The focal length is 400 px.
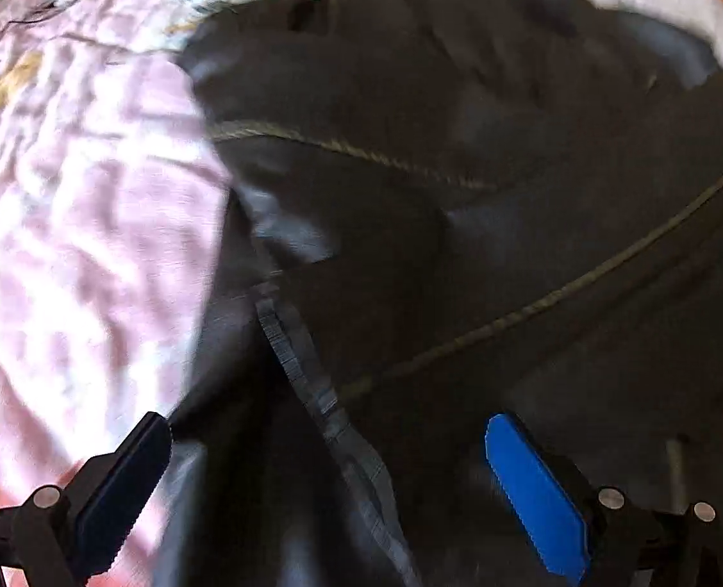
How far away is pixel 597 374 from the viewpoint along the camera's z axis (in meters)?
0.175

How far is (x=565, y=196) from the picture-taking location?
21.4cm

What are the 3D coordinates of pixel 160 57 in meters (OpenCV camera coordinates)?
(-0.192, -0.236, 0.297)

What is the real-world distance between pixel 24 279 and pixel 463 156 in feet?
1.029

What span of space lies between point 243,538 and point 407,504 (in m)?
0.075

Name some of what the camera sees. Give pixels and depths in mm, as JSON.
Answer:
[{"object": "large black shiny jacket", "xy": [481, 148], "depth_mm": 227}, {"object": "pink patterned bedspread", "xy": [52, 264], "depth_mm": 208}]

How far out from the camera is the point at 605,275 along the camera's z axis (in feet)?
0.643

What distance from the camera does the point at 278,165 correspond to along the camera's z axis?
20.8 centimetres

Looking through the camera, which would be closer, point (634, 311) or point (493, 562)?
point (493, 562)

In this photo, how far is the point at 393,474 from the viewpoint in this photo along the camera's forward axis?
15.9 cm

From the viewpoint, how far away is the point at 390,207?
205mm

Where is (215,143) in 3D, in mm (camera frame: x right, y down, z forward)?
(-88, -93, 216)

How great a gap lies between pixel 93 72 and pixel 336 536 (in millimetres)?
479

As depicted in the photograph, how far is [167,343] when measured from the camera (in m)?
0.189

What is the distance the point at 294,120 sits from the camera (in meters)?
0.217

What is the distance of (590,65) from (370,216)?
264 millimetres

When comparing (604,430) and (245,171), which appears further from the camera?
(245,171)
